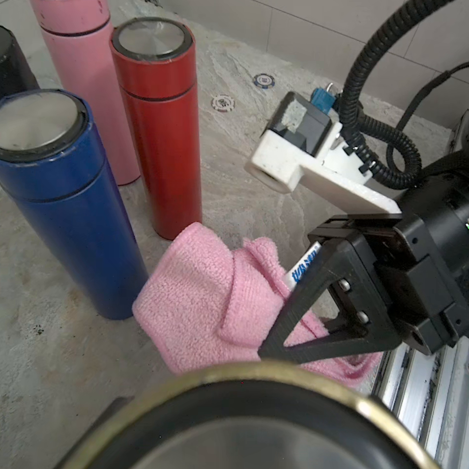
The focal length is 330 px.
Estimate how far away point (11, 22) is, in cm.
56.2
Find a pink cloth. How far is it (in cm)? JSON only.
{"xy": [210, 301], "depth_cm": 19.4}
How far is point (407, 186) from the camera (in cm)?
21.3
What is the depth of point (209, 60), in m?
0.62
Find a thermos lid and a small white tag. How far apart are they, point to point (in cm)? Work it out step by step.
Thermos lid: pixel (36, 123), depth ≈ 18.7 cm
Small white tag: pixel (295, 273), depth ≈ 20.1 cm
Gap in the image plane ≈ 17.0 cm
Depth gap = 20.1 − 18.7 = 1.4 cm
Straight-line distance = √(gap in the image plane² + depth gap²) = √(17.0² + 1.4²) = 17.1 cm
